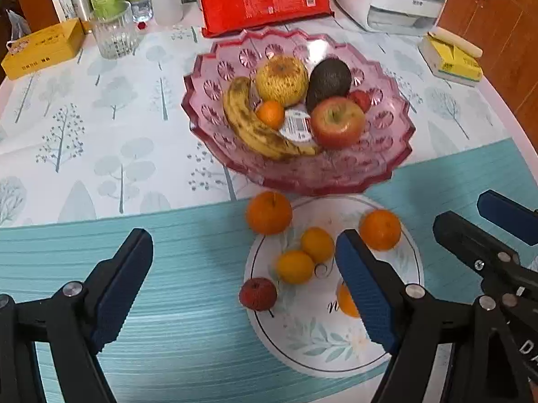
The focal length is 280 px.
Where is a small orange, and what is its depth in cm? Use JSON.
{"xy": [270, 114], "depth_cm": 32.8}
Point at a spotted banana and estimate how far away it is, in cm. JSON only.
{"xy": [242, 120], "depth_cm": 30.3}
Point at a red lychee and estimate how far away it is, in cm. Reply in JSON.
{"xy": [259, 293], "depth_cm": 22.4}
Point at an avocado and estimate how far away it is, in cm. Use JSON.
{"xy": [328, 79], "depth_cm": 33.5}
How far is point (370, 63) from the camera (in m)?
0.354
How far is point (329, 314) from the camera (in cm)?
23.6
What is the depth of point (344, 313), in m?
0.236
